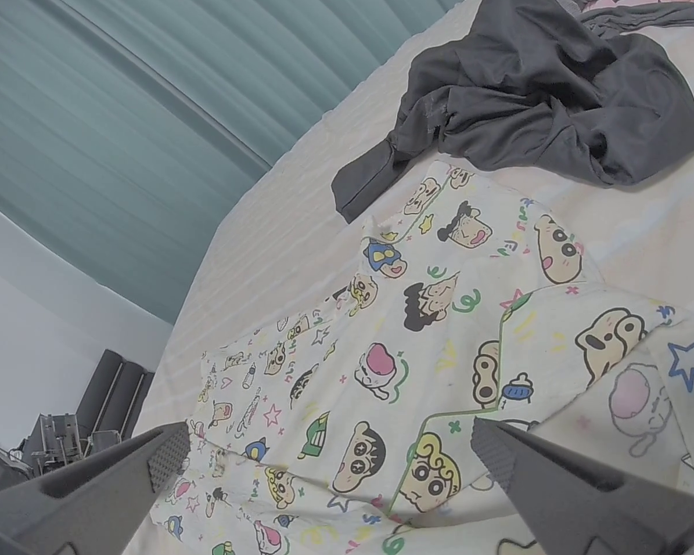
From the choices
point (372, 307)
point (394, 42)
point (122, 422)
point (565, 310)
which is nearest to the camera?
point (565, 310)

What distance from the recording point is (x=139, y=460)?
0.058m

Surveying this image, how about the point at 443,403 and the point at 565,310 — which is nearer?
the point at 565,310

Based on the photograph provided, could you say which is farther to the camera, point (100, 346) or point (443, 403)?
point (100, 346)

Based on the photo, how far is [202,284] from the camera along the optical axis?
0.957 metres

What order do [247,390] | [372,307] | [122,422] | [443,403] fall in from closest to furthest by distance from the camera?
[443,403] → [372,307] → [247,390] → [122,422]

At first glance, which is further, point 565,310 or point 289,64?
point 289,64

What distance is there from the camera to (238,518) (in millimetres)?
222

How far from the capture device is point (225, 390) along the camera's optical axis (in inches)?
16.31

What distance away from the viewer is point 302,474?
22.1 cm

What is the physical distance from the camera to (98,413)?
58.90 inches

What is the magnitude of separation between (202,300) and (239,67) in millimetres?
1125

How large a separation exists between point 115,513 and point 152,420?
0.751 metres

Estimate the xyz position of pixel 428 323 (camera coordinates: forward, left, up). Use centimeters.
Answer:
(24.2, -6.7, -3.7)

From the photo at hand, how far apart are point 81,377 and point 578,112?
8.534 feet

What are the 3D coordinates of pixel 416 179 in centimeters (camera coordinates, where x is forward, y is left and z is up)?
(37.8, -9.2, 12.8)

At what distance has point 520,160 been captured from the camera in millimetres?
252

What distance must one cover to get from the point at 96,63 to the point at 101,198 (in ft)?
2.715

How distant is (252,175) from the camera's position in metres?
1.554

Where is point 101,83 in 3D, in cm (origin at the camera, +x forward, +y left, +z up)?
(109.0, 125.7, 102.0)

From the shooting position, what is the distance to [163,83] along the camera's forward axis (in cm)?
116.8

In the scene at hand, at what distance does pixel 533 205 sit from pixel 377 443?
21.2 centimetres

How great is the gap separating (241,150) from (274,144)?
178 millimetres
